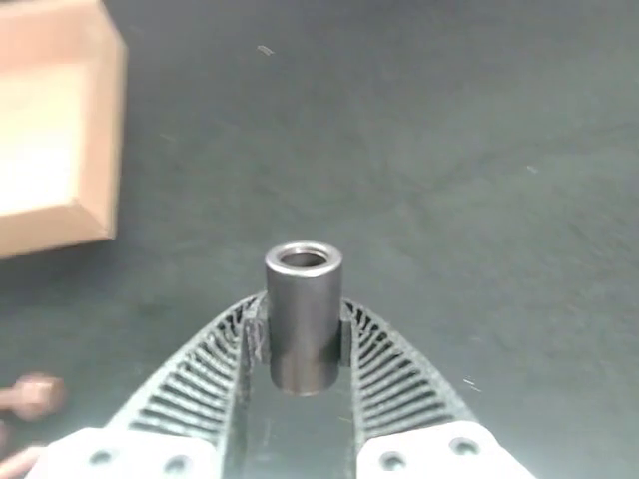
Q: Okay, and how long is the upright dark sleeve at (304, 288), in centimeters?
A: roughly 4.1cm
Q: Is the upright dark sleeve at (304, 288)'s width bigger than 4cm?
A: nope
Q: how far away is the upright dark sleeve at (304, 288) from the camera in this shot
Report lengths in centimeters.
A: roughly 11.0cm
